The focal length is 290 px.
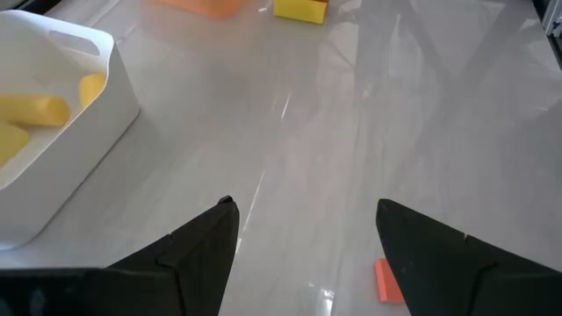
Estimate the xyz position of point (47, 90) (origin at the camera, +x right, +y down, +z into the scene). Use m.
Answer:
(-0.272, -0.081, 0.325)

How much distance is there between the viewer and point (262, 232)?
24.6cm

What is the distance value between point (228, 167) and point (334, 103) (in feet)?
0.482

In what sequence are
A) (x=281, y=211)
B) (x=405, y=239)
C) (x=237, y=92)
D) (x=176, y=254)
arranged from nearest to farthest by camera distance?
1. (x=176, y=254)
2. (x=405, y=239)
3. (x=281, y=211)
4. (x=237, y=92)

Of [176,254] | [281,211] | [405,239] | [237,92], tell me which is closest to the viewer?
[176,254]

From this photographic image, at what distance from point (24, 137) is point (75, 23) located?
22.1 centimetres

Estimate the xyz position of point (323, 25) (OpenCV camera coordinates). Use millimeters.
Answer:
(60, -204, 426)

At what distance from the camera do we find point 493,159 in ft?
0.984

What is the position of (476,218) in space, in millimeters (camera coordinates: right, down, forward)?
(179, 53, 261)

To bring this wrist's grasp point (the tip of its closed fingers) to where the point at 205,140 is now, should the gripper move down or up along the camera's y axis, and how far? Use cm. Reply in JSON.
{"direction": "up", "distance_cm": 4.1}

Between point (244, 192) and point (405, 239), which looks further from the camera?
point (244, 192)

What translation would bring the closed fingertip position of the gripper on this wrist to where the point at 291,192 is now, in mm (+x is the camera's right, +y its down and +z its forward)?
(-2, 11, 159)

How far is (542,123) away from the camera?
33.2cm

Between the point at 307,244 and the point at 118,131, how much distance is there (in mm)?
223

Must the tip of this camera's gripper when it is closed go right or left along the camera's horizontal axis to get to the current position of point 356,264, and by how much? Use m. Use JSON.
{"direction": "right", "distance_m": 0.050}

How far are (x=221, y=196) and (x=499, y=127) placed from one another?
0.320 metres

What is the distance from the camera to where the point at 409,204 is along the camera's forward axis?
267 millimetres

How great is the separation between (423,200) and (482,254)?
0.734 feet

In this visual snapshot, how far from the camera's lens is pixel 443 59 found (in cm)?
39.2

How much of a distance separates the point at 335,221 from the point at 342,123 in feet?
0.388

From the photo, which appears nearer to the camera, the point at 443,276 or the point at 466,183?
the point at 443,276

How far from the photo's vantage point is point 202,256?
0.234ft

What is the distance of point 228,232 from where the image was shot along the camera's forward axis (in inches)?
3.61

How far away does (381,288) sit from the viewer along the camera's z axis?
0.213m

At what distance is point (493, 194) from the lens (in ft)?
0.905

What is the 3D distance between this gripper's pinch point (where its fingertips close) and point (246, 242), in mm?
146

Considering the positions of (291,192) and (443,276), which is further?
(291,192)
